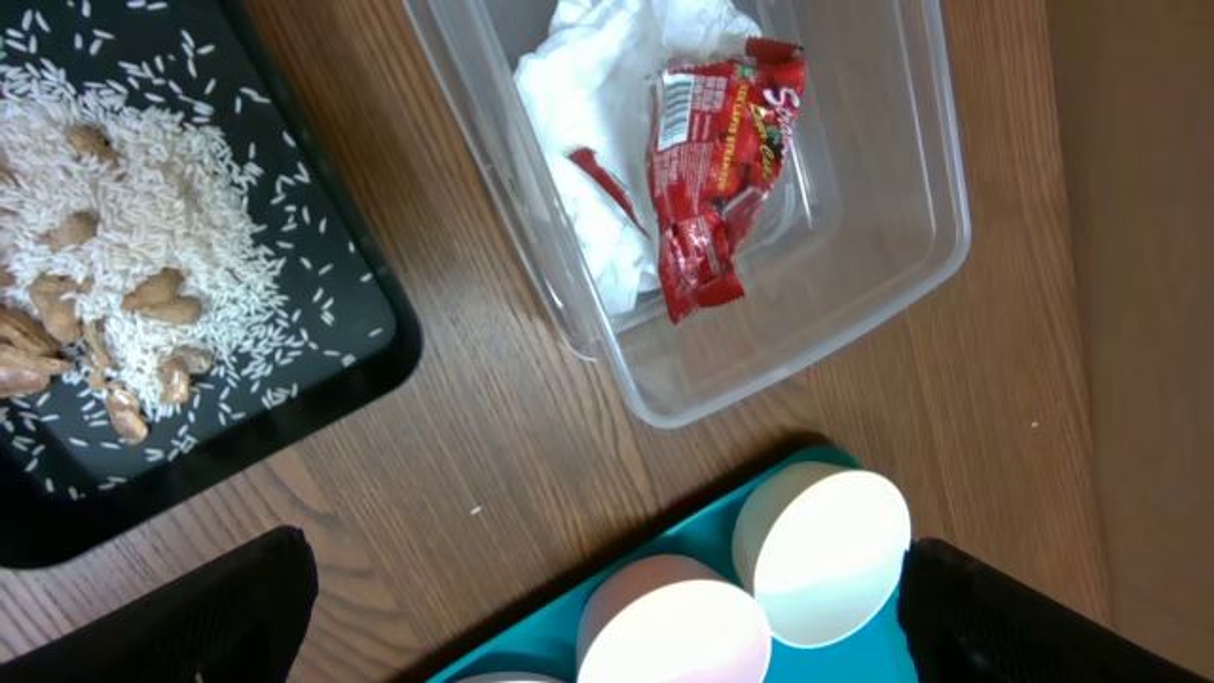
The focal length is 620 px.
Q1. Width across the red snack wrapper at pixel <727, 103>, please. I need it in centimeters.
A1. 6.2 cm

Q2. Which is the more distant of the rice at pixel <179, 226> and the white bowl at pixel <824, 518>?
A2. the white bowl

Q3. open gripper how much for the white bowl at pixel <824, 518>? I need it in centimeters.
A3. 11.3 cm

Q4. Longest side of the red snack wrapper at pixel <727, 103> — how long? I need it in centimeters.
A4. 11.6 cm

